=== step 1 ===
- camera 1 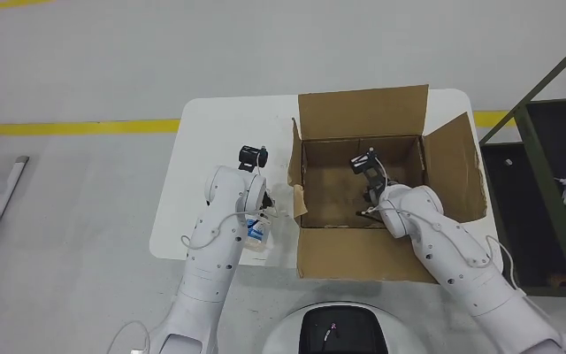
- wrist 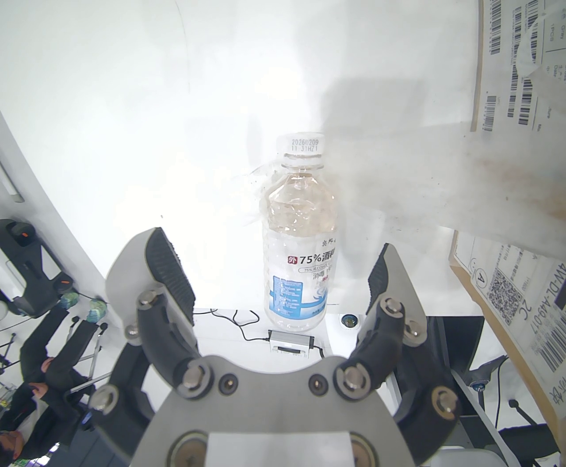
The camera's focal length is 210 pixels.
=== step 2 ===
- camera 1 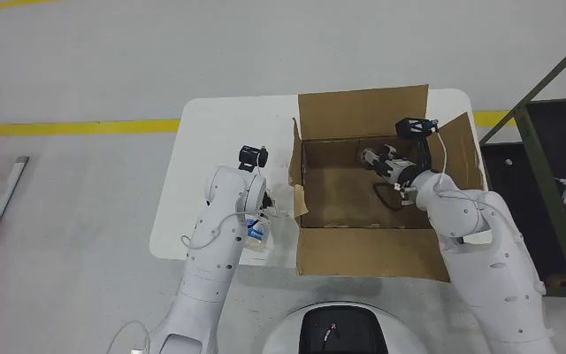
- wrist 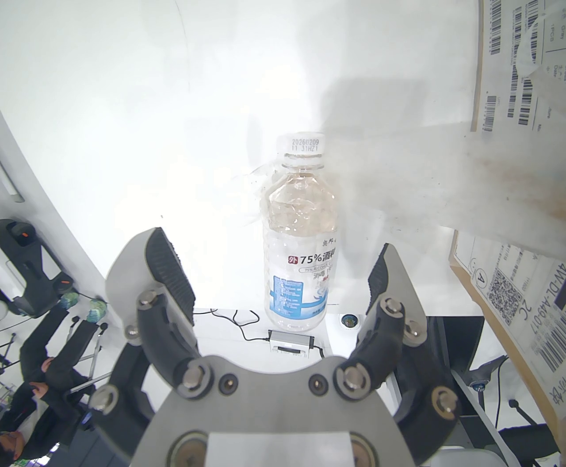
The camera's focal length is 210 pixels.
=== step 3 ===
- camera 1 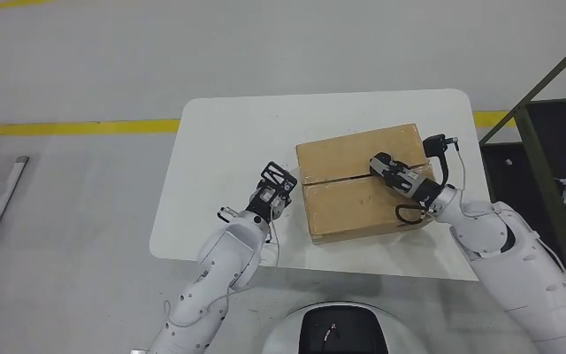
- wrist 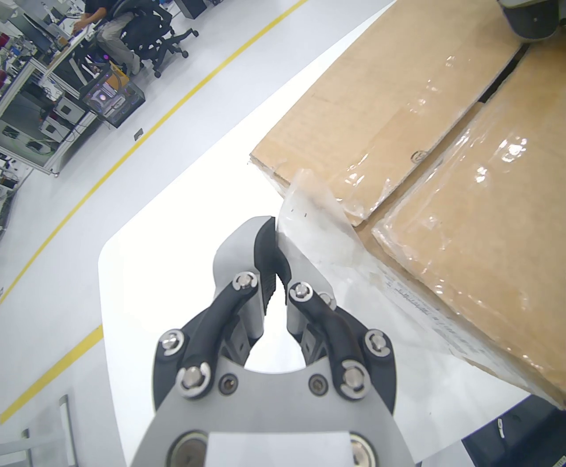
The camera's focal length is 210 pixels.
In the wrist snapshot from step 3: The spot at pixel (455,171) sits 10.9 centimeters from the camera.
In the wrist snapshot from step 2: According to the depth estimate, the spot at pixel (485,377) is 67.1 centimeters from the camera.
